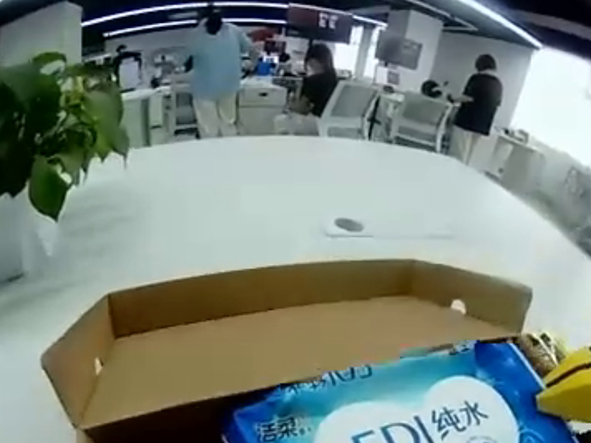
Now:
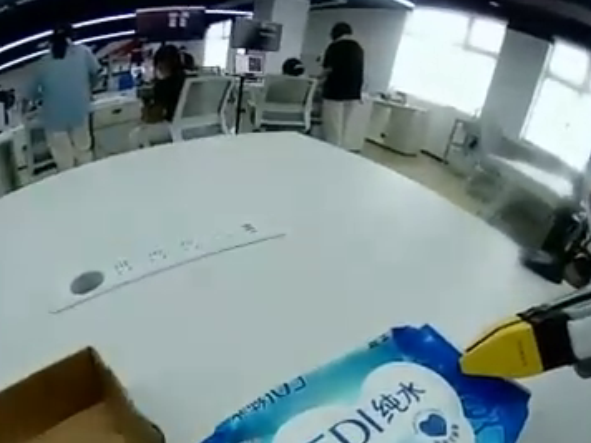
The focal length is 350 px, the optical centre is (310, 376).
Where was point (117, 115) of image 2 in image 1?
[262, 98]
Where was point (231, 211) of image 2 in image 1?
[436, 210]
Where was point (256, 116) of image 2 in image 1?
[392, 129]
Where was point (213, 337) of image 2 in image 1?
hidden
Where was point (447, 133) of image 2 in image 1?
[561, 180]
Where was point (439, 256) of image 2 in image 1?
[571, 281]
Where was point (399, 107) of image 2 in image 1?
[520, 145]
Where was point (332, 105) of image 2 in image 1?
[461, 133]
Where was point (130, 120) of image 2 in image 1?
[274, 106]
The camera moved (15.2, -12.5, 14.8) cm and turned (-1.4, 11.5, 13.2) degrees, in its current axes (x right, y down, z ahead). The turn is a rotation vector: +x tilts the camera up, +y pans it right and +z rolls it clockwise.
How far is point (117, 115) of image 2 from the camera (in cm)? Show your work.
Match in image 1: (262, 98)
Lens distortion: too large to triangulate
Estimated depth ≈ 171.5 cm
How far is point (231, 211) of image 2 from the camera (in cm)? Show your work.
Match in image 1: (436, 210)
Lens distortion: too large to triangulate
Estimated depth ≈ 45.0 cm
